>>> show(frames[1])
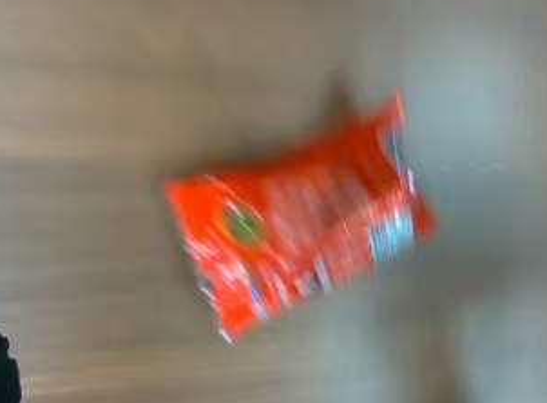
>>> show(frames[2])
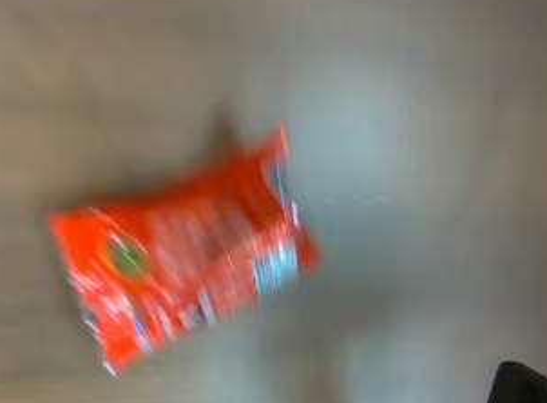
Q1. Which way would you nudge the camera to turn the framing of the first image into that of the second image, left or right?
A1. right

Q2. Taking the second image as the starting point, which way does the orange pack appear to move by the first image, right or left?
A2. right

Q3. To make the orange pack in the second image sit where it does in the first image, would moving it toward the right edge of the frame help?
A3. yes

